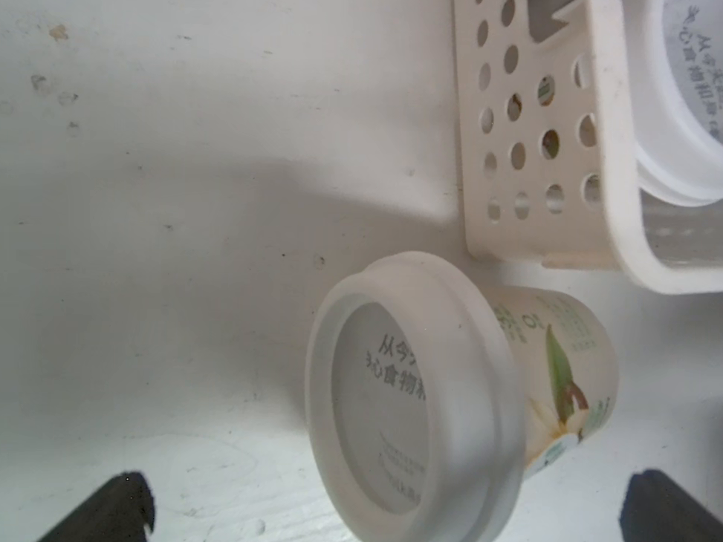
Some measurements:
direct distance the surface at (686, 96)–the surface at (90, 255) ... 0.17 metres
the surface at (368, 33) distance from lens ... 0.17 metres
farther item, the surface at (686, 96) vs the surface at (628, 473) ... The surface at (628, 473)
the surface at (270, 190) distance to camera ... 0.16 metres
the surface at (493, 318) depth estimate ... 0.11 metres
